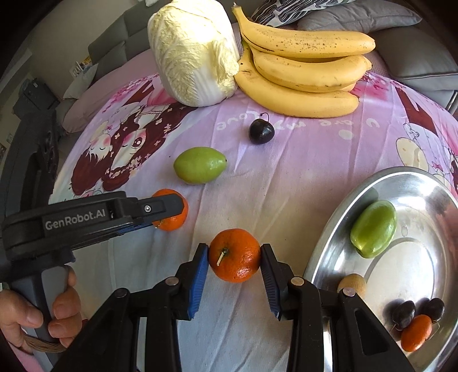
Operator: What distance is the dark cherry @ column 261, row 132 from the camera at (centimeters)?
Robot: Somewhere near 17.4 cm.
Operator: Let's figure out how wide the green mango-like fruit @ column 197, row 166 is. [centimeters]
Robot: Roughly 5.0 cm.
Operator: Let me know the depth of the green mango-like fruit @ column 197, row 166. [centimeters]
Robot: Somewhere near 16.2 cm.
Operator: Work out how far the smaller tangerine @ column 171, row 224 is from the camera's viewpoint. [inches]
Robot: Roughly 6.0 in.
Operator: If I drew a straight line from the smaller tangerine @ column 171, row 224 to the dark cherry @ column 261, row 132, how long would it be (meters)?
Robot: Straight line: 0.129 m.
